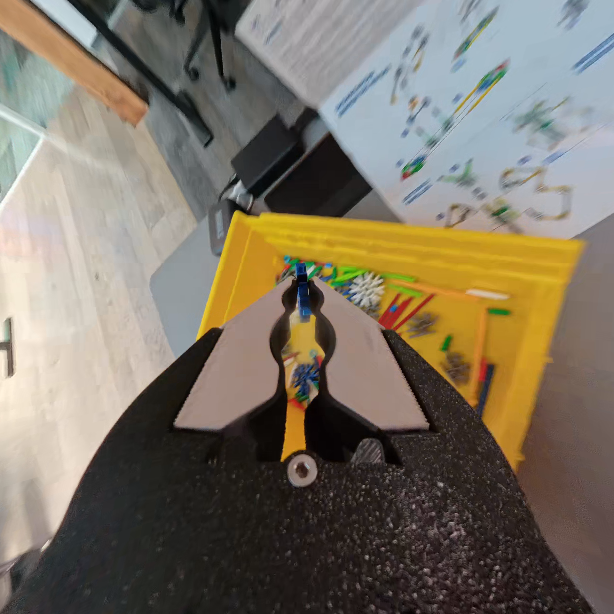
| depth margin the spot at (22, 46) over the spot at (107, 187) | 122 cm. |
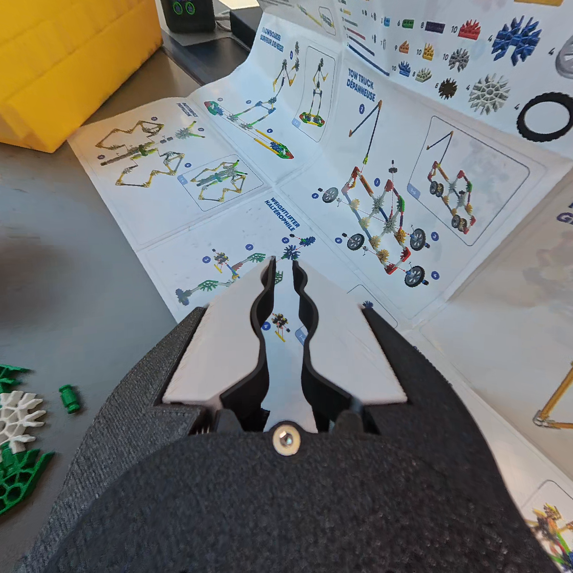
| depth margin the spot at (64, 75) over the spot at (531, 197) | 12 cm. |
